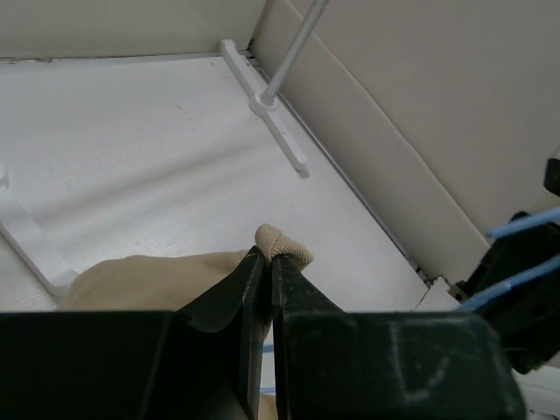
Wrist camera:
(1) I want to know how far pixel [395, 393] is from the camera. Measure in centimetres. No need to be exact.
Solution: The camera is 3 cm from pixel [395, 393].
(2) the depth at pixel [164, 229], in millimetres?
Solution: 508 mm or so.
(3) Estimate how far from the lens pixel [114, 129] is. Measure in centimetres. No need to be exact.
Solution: Estimated at 55 cm.
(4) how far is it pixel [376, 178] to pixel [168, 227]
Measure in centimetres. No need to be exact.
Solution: Around 49 cm.
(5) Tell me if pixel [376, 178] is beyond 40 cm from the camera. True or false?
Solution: True
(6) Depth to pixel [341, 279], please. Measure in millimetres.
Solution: 634 mm, roughly.
